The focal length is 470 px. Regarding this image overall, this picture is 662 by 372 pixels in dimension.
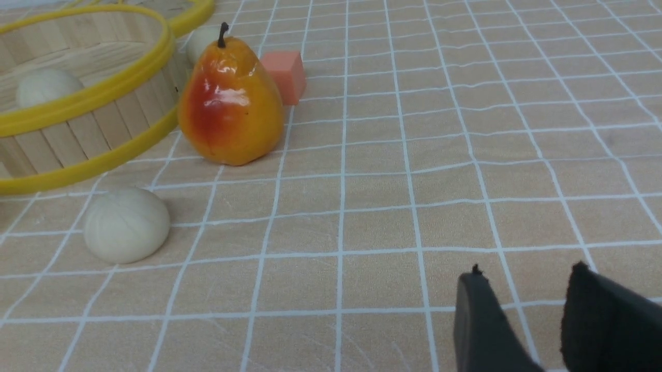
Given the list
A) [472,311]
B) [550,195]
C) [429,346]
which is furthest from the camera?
[550,195]

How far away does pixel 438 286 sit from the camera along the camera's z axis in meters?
0.254

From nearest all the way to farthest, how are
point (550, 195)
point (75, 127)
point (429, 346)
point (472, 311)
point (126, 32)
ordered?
point (472, 311), point (429, 346), point (550, 195), point (75, 127), point (126, 32)

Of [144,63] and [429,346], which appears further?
[144,63]

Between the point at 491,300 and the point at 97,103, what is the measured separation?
0.352 metres

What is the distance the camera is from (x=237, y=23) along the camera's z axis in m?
0.601

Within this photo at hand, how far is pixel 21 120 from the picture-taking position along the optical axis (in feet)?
1.115

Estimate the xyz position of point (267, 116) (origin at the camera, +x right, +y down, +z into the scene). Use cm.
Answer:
(-5.4, -5.8, 34.6)

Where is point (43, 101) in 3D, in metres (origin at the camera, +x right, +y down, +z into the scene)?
(-0.236, -0.074, 0.374)

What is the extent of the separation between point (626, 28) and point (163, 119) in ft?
1.416

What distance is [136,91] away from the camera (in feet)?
1.243

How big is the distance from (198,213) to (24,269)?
0.118 meters

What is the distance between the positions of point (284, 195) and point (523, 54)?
10.41 inches

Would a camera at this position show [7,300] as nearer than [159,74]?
Yes

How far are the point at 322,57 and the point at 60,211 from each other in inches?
11.06

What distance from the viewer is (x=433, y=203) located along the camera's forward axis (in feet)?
0.992

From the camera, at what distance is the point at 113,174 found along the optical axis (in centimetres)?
38.3

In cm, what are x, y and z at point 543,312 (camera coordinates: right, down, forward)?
(10.0, 5.8, 23.4)

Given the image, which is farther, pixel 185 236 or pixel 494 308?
pixel 185 236

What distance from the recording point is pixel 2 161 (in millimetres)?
358

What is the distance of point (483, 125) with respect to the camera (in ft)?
1.179

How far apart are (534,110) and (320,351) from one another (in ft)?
0.822

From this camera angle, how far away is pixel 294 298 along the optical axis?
0.263 meters
